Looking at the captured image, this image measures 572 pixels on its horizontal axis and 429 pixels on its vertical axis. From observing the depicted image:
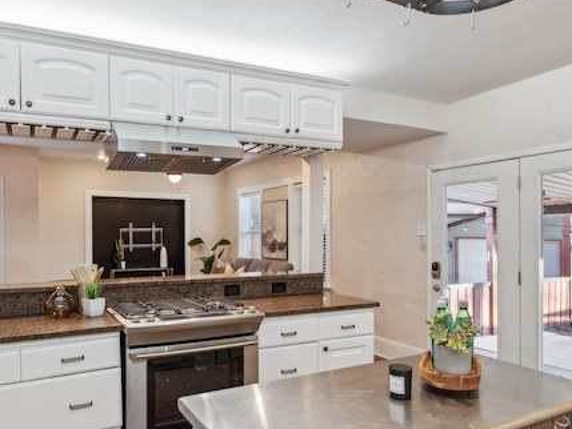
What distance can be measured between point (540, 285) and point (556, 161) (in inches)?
36.7

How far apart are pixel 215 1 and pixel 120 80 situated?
70cm

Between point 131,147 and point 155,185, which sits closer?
point 131,147

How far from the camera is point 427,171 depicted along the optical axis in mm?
4459

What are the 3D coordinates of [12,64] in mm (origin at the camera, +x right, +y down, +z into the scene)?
(-1434, -786, 2282)

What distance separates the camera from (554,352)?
11.3ft

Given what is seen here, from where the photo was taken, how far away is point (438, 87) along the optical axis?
12.5ft

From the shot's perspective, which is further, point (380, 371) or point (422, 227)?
point (422, 227)

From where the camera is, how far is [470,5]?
1.62 metres

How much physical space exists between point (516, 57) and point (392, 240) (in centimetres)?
213

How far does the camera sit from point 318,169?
3.70 metres

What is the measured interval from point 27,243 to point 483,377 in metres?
5.02

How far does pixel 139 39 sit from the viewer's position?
283cm

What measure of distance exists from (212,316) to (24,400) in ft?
3.17

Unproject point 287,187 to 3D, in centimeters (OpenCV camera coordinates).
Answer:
(1, -36, 601)

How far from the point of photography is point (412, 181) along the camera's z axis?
15.1 feet

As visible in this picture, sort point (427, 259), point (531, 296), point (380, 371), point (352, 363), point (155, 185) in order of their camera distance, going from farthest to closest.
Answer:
point (155, 185) → point (427, 259) → point (531, 296) → point (352, 363) → point (380, 371)

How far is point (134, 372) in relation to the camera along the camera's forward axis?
219 cm

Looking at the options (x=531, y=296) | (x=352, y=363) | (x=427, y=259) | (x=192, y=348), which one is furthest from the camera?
(x=427, y=259)

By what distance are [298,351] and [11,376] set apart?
156 centimetres

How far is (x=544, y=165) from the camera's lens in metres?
3.52

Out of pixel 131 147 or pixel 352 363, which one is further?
pixel 352 363

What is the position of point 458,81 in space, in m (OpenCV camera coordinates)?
(1.35, -1.05, 3.69)
